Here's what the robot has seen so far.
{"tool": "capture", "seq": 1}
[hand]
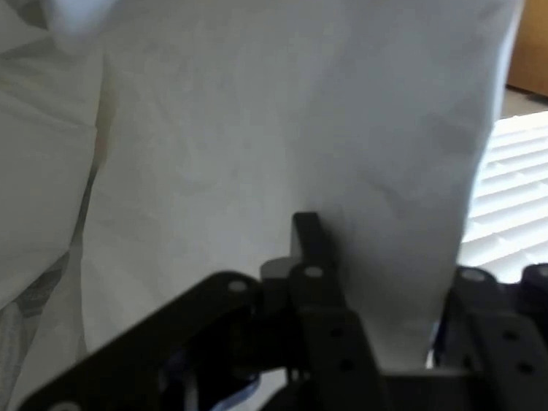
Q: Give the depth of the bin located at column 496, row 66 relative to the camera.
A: 11.6 centimetres
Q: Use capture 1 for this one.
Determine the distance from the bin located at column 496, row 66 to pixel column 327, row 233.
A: 6.5 centimetres
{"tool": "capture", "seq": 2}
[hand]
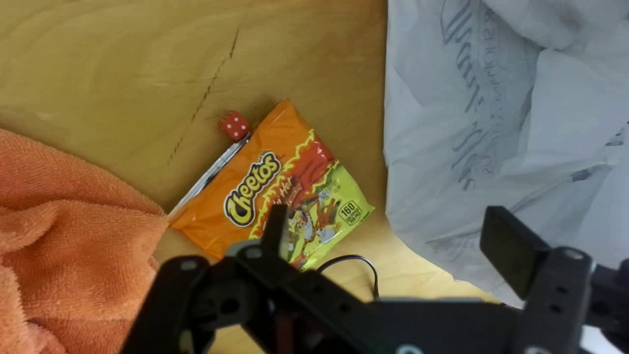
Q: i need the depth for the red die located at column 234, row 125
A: 25.1 centimetres
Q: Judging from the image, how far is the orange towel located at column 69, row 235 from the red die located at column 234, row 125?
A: 11.7 centimetres
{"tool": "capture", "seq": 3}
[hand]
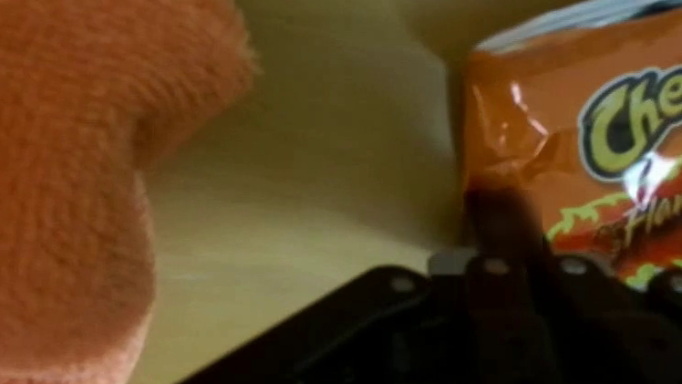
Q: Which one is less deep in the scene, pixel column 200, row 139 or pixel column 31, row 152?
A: pixel column 31, row 152
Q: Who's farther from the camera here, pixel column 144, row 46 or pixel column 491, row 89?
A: pixel column 491, row 89
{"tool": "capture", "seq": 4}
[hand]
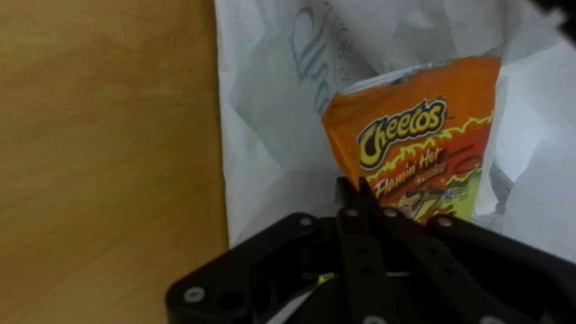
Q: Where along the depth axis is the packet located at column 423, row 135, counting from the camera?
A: 15.7 centimetres
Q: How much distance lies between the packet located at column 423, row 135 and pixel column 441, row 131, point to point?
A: 1.0 centimetres
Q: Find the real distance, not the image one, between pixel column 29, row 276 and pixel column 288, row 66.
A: 16.0 centimetres
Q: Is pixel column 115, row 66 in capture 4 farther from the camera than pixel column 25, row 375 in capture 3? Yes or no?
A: yes
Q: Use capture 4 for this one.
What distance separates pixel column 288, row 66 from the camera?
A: 20.3 centimetres
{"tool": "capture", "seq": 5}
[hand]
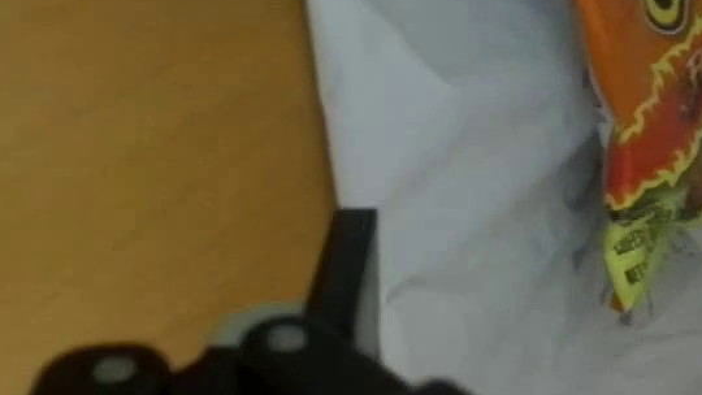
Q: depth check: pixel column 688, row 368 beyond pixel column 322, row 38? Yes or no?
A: yes
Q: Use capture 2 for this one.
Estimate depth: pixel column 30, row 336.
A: 18.7 centimetres
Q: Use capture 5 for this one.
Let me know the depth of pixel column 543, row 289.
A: 27.7 centimetres
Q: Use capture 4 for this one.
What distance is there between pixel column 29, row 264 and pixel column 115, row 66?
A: 7.7 centimetres
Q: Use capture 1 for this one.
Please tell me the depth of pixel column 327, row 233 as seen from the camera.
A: 15.9 centimetres
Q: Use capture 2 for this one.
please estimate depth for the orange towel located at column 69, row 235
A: 19.9 centimetres
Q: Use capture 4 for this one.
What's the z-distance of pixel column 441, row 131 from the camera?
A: 15.9 centimetres
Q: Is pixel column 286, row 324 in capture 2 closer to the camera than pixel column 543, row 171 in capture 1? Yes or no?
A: yes
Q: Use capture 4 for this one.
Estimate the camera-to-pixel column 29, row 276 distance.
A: 10.9 centimetres
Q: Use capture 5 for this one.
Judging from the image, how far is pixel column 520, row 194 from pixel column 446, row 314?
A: 4.1 centimetres
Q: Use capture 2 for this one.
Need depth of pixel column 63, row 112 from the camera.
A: 21.3 centimetres
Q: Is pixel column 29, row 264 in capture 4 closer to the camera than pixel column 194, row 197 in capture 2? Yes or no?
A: yes
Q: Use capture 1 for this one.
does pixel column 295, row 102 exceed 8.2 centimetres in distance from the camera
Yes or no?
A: yes
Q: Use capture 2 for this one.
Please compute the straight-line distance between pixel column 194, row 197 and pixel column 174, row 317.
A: 17.1 centimetres
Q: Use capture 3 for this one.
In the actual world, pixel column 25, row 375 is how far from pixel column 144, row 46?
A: 5.3 centimetres
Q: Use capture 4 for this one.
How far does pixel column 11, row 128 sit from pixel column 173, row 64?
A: 6.7 centimetres
